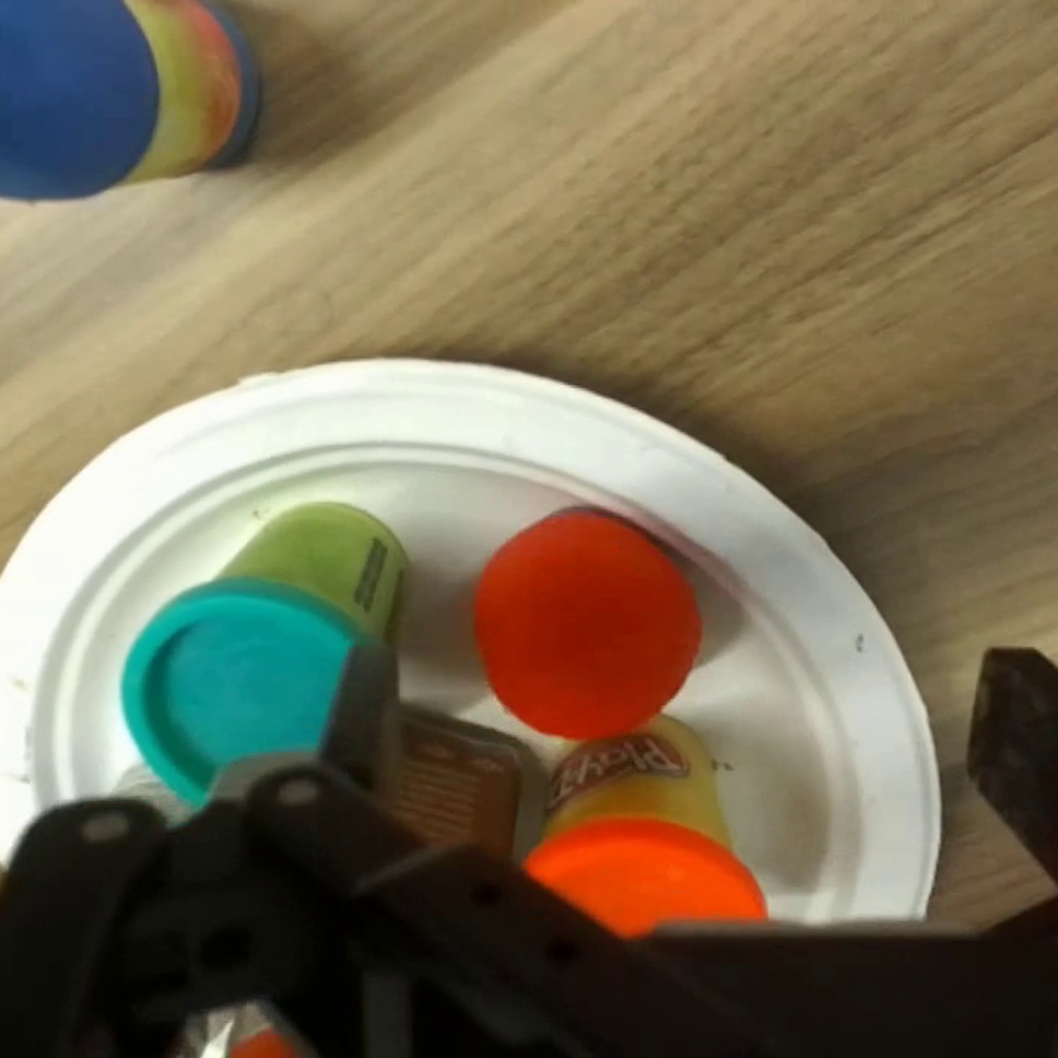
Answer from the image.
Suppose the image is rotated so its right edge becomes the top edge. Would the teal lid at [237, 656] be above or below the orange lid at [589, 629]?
below

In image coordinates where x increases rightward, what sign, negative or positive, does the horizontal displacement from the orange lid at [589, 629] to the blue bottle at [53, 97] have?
negative

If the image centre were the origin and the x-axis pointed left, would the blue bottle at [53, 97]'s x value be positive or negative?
positive

